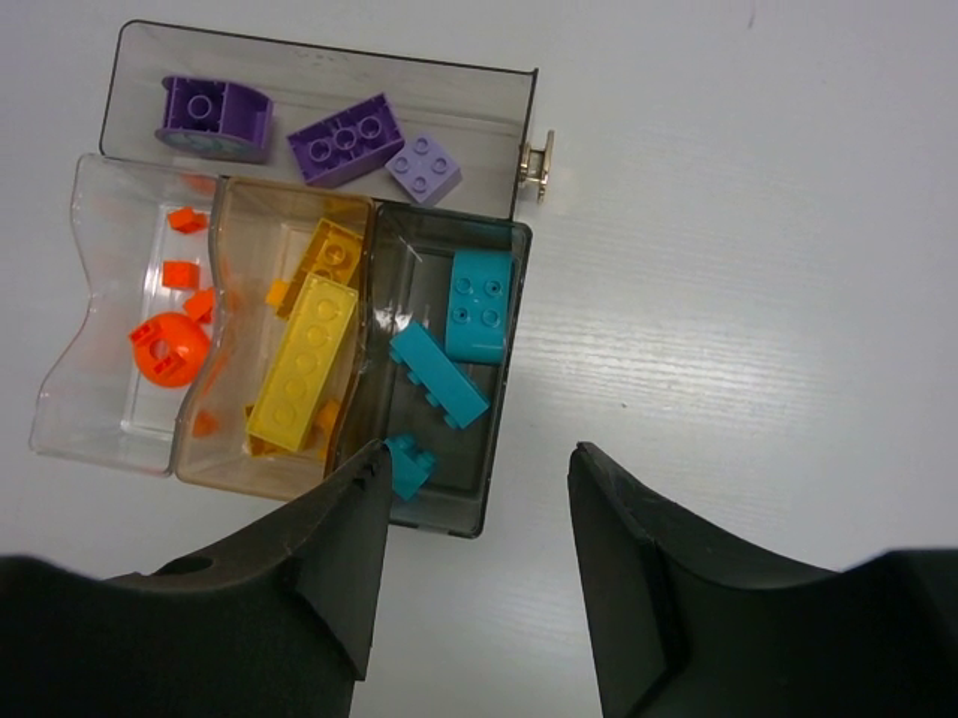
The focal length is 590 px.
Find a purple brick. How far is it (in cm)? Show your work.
Pixel: (351, 142)
Edges: (299, 166), (397, 123)
Span in pixels = sqrt((397 - 299)^2 + (166 - 123)^2) = 107 px
Real span ≈ 6.3 cm
Depth = focal length * real span / span in pixels = 590 * 6.3 / 107 = 34.7 cm
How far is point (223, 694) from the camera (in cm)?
5.7
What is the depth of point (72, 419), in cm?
32.8
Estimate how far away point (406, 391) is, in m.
0.358
